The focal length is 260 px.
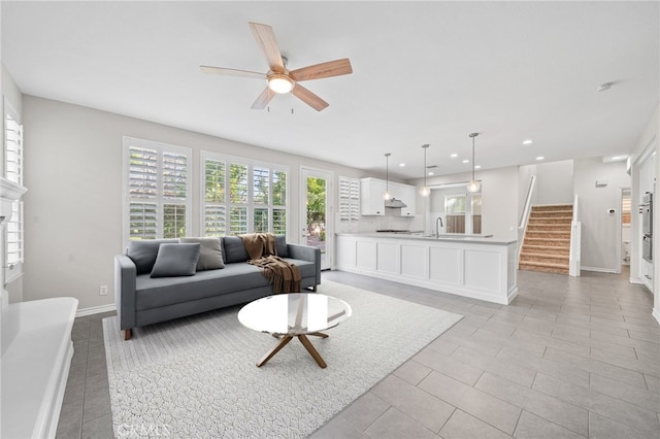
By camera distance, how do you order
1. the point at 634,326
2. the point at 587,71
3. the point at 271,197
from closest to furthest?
the point at 587,71 → the point at 634,326 → the point at 271,197

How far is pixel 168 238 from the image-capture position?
3822mm

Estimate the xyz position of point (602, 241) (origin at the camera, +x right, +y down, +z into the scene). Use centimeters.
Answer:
(638, 52, 618)

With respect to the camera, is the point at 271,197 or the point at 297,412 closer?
the point at 297,412

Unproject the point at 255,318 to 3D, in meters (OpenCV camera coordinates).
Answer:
(-0.61, 0.81, 2.14)

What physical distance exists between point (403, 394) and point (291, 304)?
1.19 m

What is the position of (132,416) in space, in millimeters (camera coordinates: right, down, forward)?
(-1192, 1192, 1596)

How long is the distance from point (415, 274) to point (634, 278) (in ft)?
13.6

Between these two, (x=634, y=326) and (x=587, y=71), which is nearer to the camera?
(x=587, y=71)

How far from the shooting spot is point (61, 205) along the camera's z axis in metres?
3.11

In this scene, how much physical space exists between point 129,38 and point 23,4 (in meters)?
0.55

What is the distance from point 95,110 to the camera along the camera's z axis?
332cm

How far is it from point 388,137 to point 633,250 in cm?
521

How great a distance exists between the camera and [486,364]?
217cm

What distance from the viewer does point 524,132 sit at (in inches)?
158

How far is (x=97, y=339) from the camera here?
258 cm

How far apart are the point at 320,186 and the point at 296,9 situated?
4298mm

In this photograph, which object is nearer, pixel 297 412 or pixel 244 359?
pixel 297 412

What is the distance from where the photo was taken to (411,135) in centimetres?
427

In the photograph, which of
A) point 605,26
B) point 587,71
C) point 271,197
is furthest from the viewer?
point 271,197

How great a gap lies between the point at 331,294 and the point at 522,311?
255 cm

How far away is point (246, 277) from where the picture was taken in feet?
11.0

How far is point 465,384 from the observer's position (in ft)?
6.26
